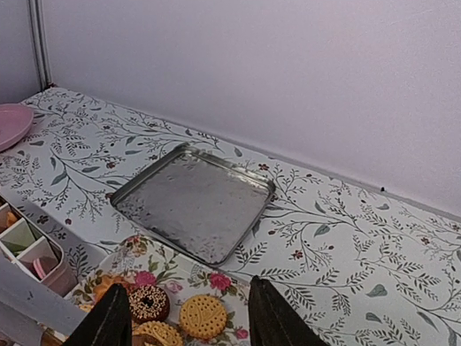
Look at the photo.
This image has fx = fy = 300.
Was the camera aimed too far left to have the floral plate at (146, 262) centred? no
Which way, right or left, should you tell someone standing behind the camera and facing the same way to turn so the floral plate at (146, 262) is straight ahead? left
